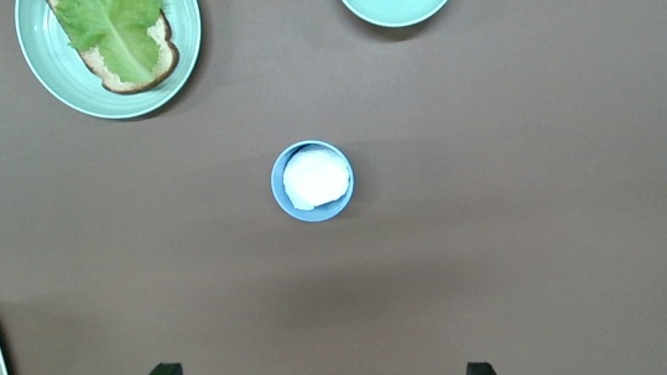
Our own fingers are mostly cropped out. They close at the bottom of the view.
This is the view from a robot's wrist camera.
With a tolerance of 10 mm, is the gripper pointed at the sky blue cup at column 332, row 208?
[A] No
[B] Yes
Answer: A
